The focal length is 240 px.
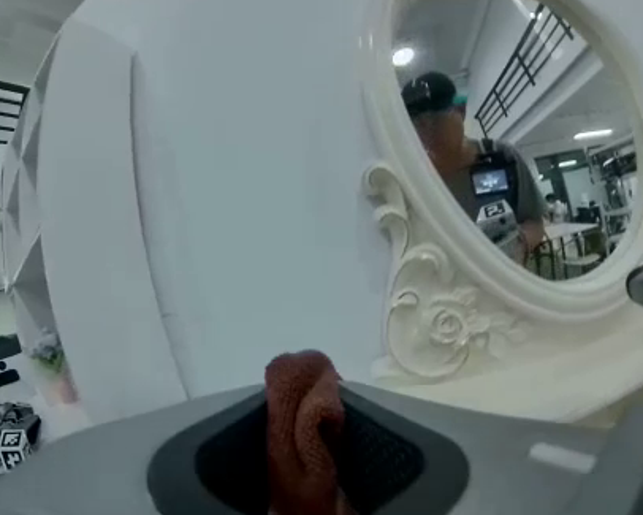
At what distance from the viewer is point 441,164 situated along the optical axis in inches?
12.81

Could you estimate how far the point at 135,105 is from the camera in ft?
1.690

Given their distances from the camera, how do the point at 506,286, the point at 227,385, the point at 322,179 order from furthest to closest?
the point at 227,385 > the point at 322,179 > the point at 506,286

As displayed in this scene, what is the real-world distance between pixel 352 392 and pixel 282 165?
1.280ft

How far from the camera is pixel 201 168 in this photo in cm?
45.7

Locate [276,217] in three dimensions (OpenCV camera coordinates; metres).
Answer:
(-0.080, -0.071, 0.418)

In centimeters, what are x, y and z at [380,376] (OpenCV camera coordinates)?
(9.4, 18.3, 34.2)

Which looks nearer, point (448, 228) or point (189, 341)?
point (448, 228)

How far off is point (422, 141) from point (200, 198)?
1.407 ft

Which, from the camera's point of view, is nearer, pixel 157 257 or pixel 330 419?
pixel 330 419

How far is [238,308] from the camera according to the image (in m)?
0.456

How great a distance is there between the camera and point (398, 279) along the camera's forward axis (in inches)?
12.89

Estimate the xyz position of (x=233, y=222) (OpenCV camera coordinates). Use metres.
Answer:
(-0.170, -0.069, 0.444)

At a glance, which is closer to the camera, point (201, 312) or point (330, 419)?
point (330, 419)

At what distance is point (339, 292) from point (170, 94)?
0.631m

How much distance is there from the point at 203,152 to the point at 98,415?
589mm

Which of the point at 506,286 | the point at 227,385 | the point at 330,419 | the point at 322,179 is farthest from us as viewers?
the point at 227,385

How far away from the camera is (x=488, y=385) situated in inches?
10.81

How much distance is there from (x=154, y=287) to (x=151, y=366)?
0.197 m

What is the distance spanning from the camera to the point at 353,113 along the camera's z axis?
0.357 metres

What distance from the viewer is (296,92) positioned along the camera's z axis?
381 millimetres

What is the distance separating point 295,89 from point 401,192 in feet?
0.898

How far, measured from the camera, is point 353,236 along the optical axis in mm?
382
